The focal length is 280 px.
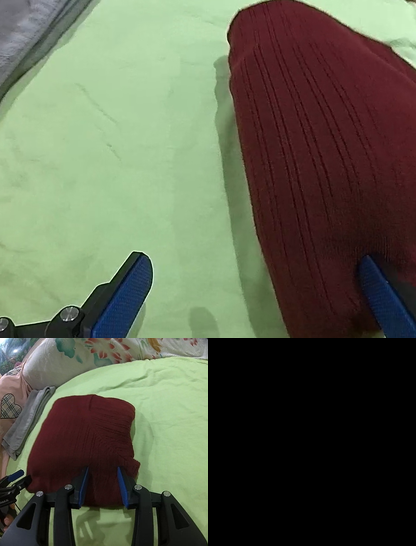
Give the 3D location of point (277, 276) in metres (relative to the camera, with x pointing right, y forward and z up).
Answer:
(0.030, 0.117, -0.049)

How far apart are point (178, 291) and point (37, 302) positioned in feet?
0.309

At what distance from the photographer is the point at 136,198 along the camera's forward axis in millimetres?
183

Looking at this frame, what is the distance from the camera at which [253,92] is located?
0.168 m

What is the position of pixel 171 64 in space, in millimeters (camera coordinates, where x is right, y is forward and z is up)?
(-38, 264, 103)

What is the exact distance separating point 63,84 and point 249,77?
0.202 metres

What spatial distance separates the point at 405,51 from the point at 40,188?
45.6cm

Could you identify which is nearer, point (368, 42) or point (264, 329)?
point (264, 329)

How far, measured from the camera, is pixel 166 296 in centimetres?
14.5

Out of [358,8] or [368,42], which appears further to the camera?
[358,8]

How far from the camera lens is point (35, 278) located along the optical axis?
0.148 metres

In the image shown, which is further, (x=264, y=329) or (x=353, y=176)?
(x=264, y=329)

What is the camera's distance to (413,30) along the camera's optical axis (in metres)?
0.316

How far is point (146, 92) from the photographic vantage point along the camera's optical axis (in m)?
0.242

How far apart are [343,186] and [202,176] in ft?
0.337

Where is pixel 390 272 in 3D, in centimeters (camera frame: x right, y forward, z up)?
(6.6, 8.2, -3.9)

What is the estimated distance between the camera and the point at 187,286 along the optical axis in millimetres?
149

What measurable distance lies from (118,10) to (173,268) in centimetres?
34.2

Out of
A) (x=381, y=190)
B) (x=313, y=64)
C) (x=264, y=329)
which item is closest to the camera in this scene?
(x=381, y=190)

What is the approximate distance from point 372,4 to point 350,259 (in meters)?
0.447

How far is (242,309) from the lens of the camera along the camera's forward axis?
0.459ft

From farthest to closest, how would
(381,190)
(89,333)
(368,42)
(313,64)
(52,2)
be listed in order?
(52,2) → (368,42) → (313,64) → (381,190) → (89,333)

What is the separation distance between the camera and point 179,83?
9.74 inches
